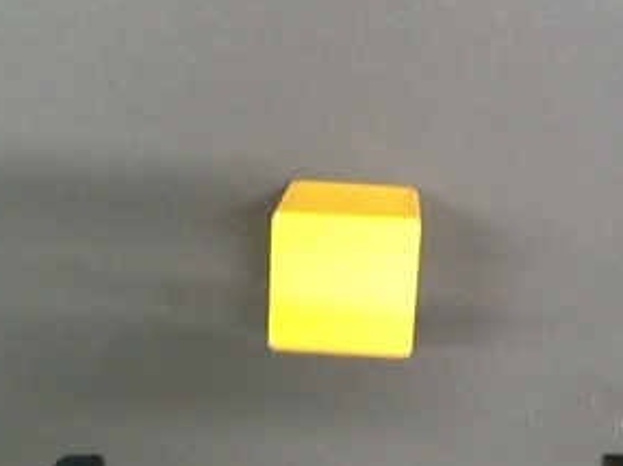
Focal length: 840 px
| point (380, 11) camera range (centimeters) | 30.9 |
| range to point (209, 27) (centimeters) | 31.7 |
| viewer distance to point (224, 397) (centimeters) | 35.8 |
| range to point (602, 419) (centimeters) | 34.5 |
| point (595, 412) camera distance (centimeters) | 34.4 |
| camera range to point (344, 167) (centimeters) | 32.7 |
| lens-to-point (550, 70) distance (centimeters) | 30.9 |
